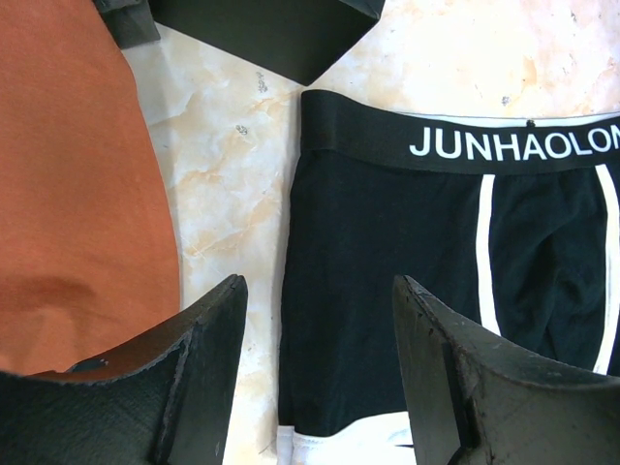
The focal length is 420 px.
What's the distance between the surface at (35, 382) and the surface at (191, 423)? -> 51 mm.
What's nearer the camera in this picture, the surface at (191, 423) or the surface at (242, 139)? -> The surface at (191, 423).
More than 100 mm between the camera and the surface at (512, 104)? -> Yep.
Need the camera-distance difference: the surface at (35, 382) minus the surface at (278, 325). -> -170 mm.
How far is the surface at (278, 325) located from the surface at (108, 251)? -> 87 mm.
